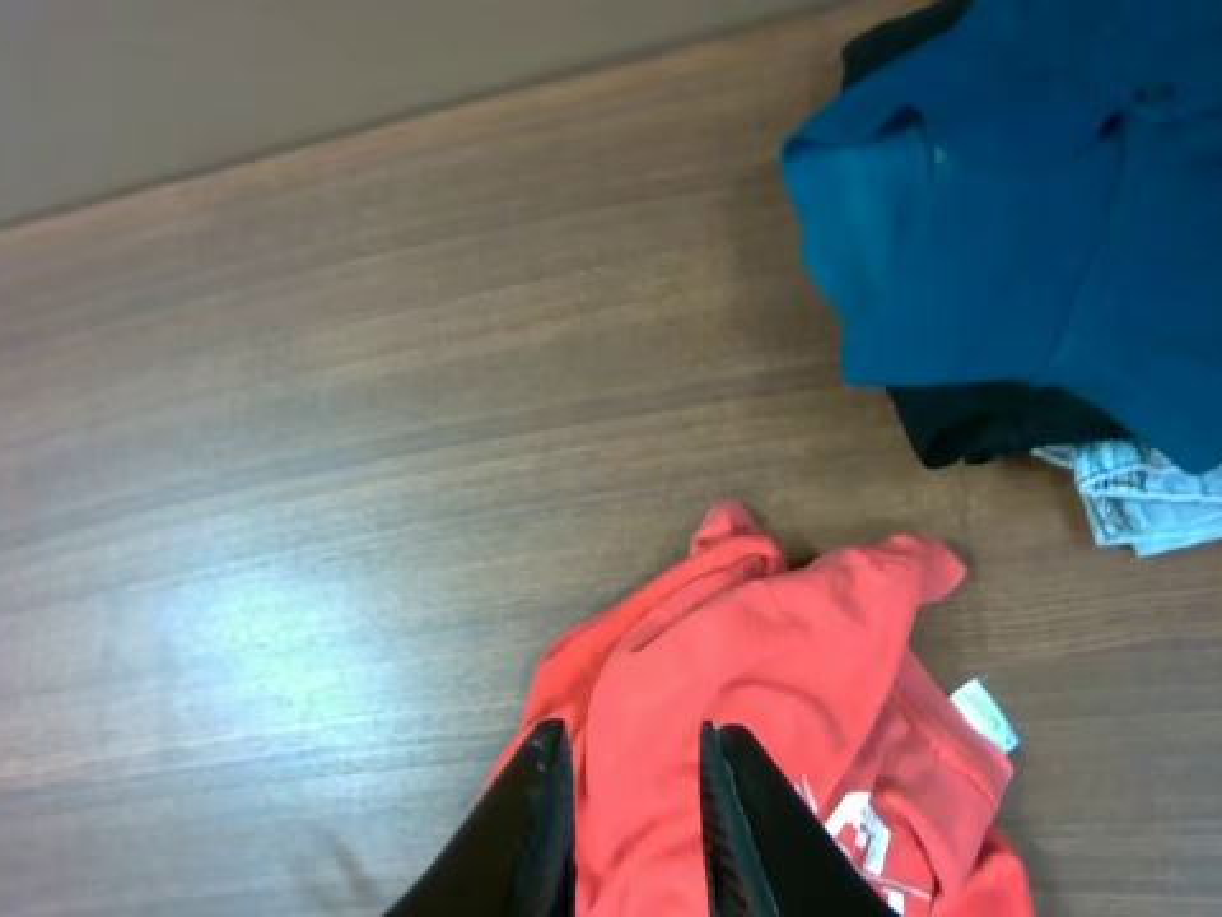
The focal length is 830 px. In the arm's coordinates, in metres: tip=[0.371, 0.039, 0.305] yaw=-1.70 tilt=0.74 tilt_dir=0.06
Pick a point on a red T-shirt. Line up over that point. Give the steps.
Red T-shirt: at (767, 635)
Spot straight below the gripper: (769, 722)
Offset right in the picture ≈ 0.003 m
Offset up in the picture ≈ 0.035 m
Picture right, in the arm's axes = (cos(yaw), sin(yaw)) = (cos(-1.70), sin(-1.70)) = (-0.129, -0.992)
Picture up, in the arm's axes = (-sin(yaw), cos(yaw)) = (0.992, -0.129)
Move = offset right × picture right + offset up × picture up = 0.003 × (-0.129, -0.992) + 0.035 × (0.992, -0.129) = (0.034, -0.007) m
Target = tip + move = (0.371, 0.039) + (0.034, -0.007) = (0.405, 0.032) m
Length of the move = √(0.034² + (-0.007)²) = 0.035 m
Lined up already (within 0.02 m)? 0.035 ≥ 0.02, so no
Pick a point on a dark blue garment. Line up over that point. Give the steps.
Dark blue garment: at (1121, 177)
Spot straight below the gripper: (769, 722)
Offset right in the picture ≈ 0.150 m
Offset up in the picture ≈ 0.209 m
Picture right, in the arm's axes = (cos(yaw), sin(yaw)) = (cos(-1.70), sin(-1.70)) = (-0.129, -0.992)
Picture up, in the arm's axes = (-sin(yaw), cos(yaw)) = (0.992, -0.129)
Move = offset right × picture right + offset up × picture up = 0.150 × (-0.129, -0.992) + 0.209 × (0.992, -0.129) = (0.188, -0.176) m
Target = tip + move = (0.371, 0.039) + (0.188, -0.176) = (0.559, -0.137) m
Length of the move = √(0.188² + (-0.176)²) = 0.258 m
Lined up already (within 0.02 m)? 0.258 ≥ 0.02, so no
